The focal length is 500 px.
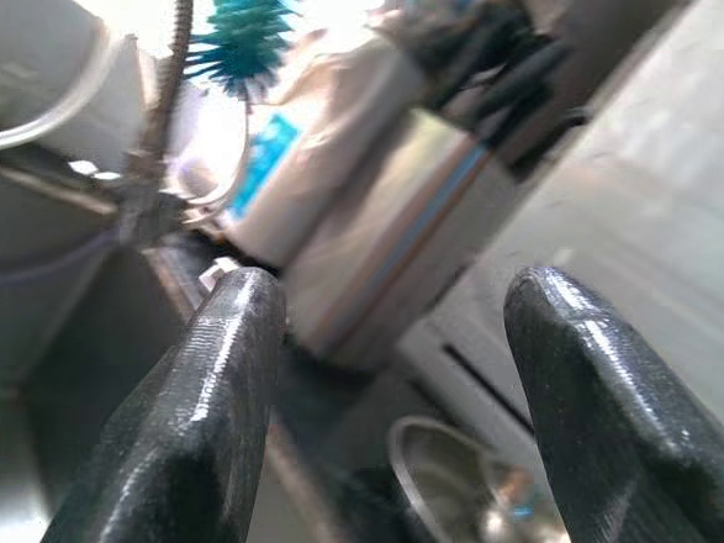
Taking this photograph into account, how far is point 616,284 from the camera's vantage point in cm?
58.0

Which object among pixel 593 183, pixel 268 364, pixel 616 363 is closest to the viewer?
pixel 616 363

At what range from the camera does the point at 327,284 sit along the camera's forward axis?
0.41 m

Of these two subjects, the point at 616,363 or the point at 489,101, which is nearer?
the point at 616,363

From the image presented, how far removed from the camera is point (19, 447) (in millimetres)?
431

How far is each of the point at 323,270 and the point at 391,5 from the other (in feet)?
0.79

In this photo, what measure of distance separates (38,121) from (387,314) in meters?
0.32

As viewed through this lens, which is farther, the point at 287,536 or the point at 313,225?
the point at 313,225

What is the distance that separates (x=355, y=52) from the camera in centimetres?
42.0

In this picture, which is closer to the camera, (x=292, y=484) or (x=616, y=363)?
(x=616, y=363)

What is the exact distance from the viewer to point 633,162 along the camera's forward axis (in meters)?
0.59

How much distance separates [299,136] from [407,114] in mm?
97

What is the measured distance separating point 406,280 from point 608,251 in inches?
12.41

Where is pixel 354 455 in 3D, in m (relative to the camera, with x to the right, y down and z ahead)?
(-0.005, 0.128, 0.337)

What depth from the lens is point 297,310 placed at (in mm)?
423

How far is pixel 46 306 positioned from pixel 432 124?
15.17 inches

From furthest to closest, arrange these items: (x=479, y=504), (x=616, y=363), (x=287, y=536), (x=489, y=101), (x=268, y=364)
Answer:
(x=489, y=101), (x=479, y=504), (x=287, y=536), (x=268, y=364), (x=616, y=363)

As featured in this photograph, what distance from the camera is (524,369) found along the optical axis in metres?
0.10

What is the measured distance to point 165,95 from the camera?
0.28 meters

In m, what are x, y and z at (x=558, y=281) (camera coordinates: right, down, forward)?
(0.037, 0.002, 0.091)

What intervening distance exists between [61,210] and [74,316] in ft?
0.34

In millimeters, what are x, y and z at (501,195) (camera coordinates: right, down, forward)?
(123, -67, 431)

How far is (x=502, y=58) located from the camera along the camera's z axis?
40.3 cm
